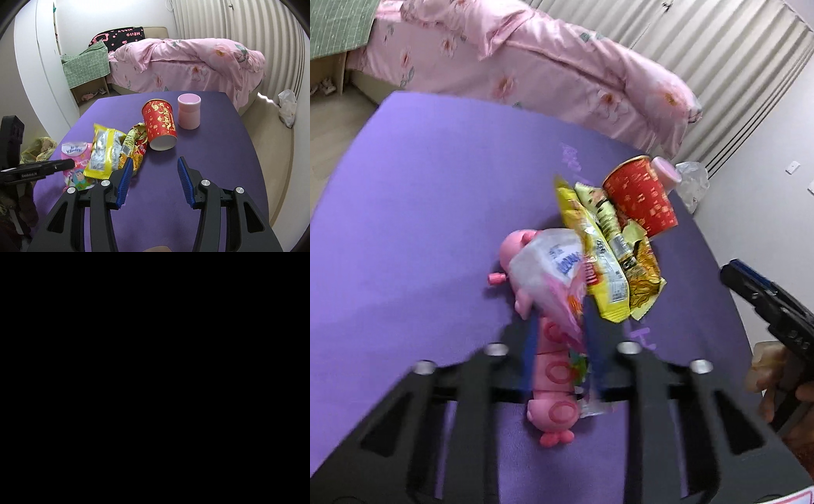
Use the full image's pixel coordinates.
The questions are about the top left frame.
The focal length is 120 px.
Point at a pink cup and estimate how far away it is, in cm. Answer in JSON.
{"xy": [189, 112], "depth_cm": 23.5}
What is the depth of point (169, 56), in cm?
54.2
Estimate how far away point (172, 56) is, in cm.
52.9
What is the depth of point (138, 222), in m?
0.135
